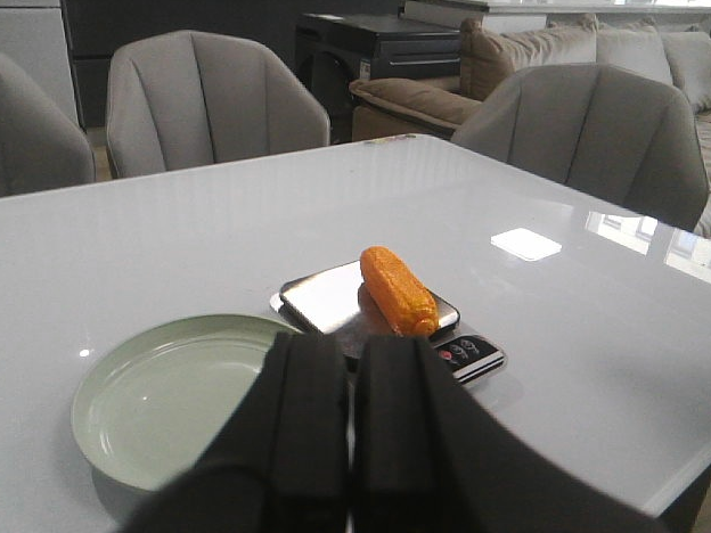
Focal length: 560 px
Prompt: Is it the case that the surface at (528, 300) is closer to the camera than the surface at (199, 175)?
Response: Yes

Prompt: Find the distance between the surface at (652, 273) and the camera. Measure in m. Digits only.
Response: 0.719

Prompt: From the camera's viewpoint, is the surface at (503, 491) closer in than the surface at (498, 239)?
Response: Yes

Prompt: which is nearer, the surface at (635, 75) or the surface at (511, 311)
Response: surface at (511, 311)

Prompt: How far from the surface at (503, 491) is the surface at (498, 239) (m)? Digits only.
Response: 0.732

